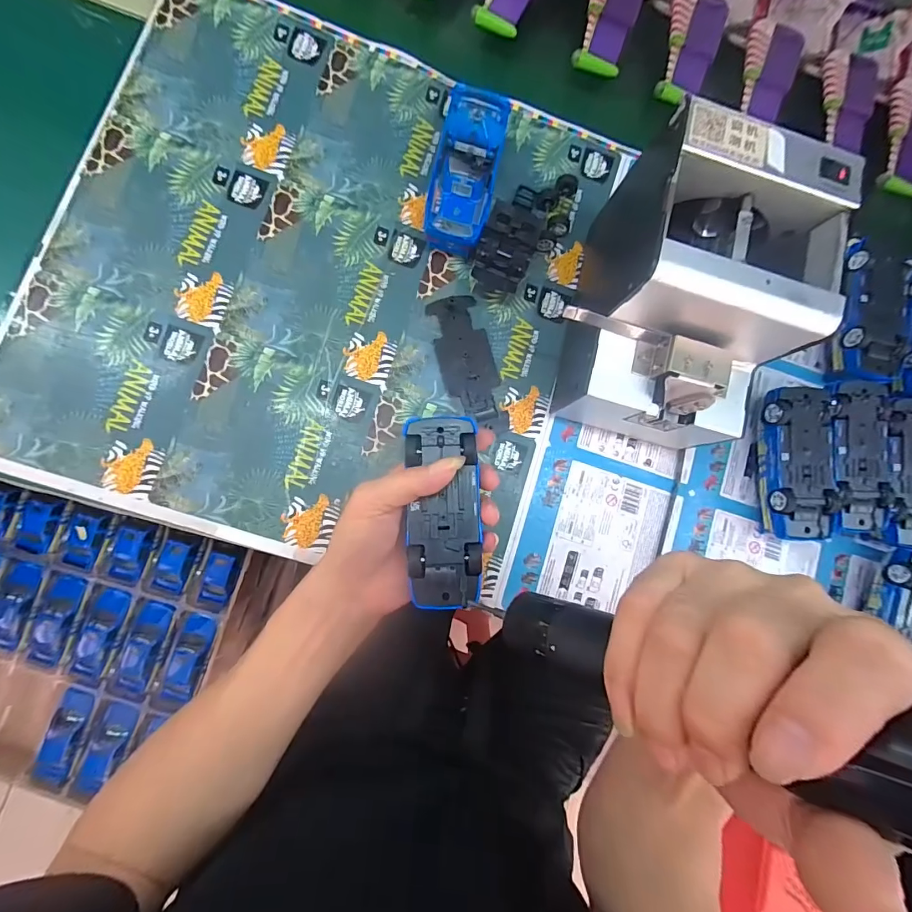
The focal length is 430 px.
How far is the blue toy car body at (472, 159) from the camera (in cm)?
37.1
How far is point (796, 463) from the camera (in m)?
0.358
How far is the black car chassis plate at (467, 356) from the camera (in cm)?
37.4
